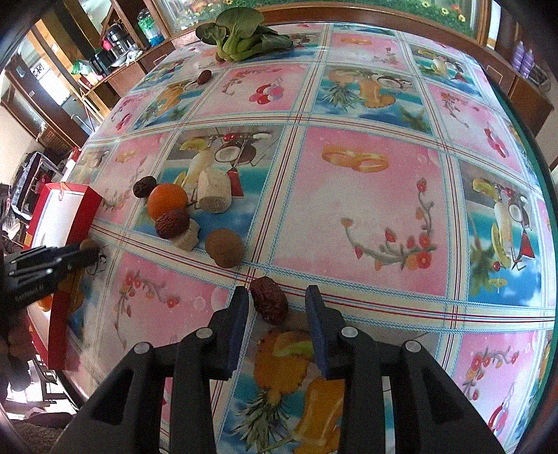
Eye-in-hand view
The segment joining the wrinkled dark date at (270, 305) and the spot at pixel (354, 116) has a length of 0.180 meters.
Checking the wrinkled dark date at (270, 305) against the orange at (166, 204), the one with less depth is the wrinkled dark date.
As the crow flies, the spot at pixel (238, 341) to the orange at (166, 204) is 0.111 meters.
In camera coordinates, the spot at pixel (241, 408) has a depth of 0.106 meters.
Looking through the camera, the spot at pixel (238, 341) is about 0.084 meters away.
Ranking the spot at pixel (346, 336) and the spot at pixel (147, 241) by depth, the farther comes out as the spot at pixel (147, 241).
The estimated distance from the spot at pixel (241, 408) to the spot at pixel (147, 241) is 0.155 meters.
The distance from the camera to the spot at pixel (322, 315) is 0.091 meters.
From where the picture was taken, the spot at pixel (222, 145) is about 0.188 meters away.
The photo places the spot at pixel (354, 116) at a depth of 0.172 meters.
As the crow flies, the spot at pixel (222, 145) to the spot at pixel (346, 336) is 0.188 meters.
